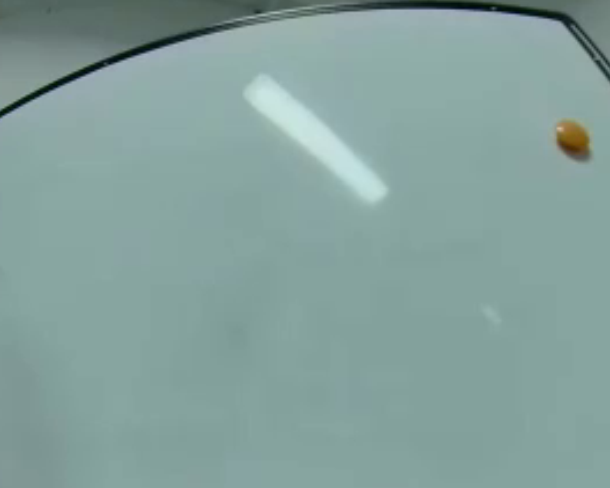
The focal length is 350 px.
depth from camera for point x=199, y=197 261 mm
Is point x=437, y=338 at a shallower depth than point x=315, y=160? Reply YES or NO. YES
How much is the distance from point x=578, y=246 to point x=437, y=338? 123 mm
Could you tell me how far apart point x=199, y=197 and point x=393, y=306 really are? 161 mm
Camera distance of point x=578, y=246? 198 mm
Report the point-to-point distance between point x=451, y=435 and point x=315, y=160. 205 mm
